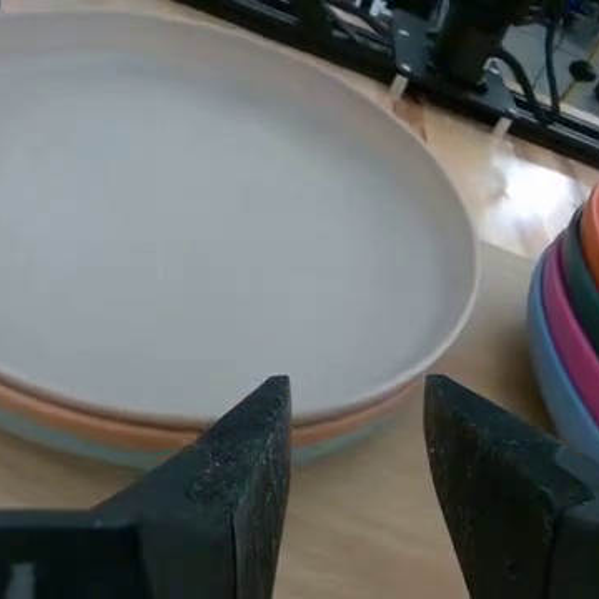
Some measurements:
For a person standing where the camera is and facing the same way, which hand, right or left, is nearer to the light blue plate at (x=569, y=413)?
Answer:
Right.
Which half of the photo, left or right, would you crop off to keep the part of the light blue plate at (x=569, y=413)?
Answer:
Left.
